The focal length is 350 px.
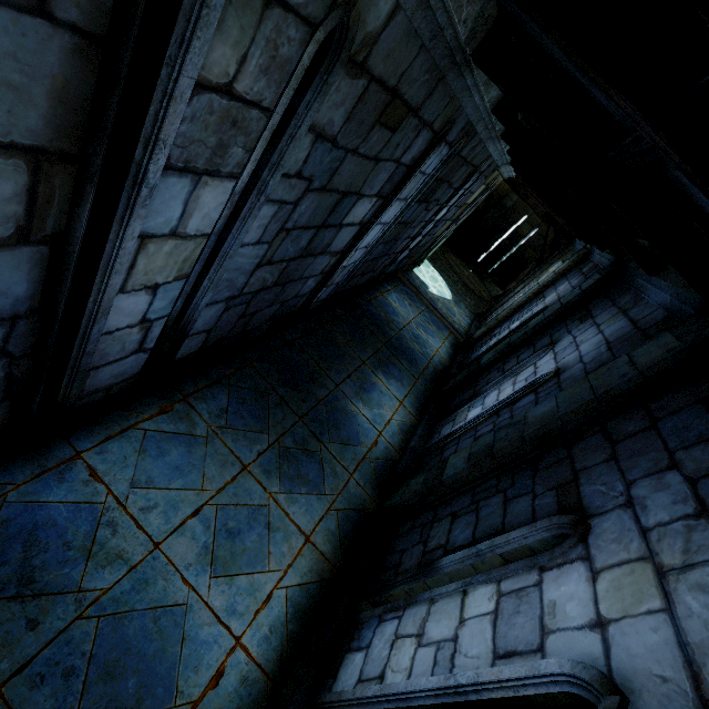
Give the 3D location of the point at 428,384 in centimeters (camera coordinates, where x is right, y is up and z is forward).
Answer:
(165, -68, 795)

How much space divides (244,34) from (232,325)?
3087mm

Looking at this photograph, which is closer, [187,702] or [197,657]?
[187,702]

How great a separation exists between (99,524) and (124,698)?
1187mm

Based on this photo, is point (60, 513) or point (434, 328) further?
point (434, 328)

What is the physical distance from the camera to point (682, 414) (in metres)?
2.44

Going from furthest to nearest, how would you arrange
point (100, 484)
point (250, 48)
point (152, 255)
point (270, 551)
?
point (270, 551), point (100, 484), point (152, 255), point (250, 48)

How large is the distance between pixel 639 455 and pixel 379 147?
3347mm

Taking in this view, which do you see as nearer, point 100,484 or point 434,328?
point 100,484

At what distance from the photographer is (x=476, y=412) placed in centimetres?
557

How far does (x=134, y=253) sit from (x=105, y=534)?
7.54ft

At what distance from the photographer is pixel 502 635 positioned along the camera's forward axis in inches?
82.4

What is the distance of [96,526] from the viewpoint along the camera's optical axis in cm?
287

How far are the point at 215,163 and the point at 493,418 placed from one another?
439cm

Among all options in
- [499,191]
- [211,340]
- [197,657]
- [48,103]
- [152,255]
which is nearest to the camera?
[48,103]

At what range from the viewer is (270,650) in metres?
3.10

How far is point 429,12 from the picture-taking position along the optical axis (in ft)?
7.59

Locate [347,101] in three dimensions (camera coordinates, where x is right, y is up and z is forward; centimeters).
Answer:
(-5, 178, 249)

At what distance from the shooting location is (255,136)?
2.12 metres

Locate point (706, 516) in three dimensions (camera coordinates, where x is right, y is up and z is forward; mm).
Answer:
(1774, -819, 1788)

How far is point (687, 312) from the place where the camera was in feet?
11.0

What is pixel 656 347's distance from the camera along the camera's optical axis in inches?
118

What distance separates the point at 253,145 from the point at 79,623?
3446 mm
